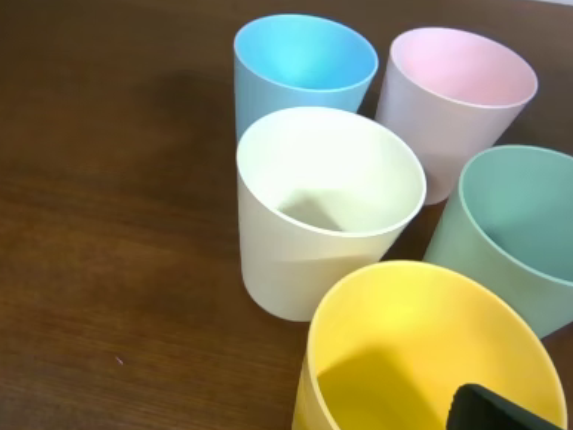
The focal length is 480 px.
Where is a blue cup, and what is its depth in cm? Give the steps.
Location: (304, 58)
Opposite edges: (234, 81), (373, 50)
Size in the image = sqrt((373 - 234)**2 + (81 - 50)**2) = 142 px
Actual size ~ 7.7 cm
Depth = focal length * actual size / size in the image = 480 * 7.7 / 142 = 26.0 cm
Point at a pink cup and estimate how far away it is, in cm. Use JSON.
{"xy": [481, 76], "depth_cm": 27.7}
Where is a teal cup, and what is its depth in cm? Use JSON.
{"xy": [547, 233], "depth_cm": 23.1}
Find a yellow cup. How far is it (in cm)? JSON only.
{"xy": [416, 332], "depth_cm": 18.4}
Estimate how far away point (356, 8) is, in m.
0.48
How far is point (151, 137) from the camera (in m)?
0.33
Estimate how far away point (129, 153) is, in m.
0.32
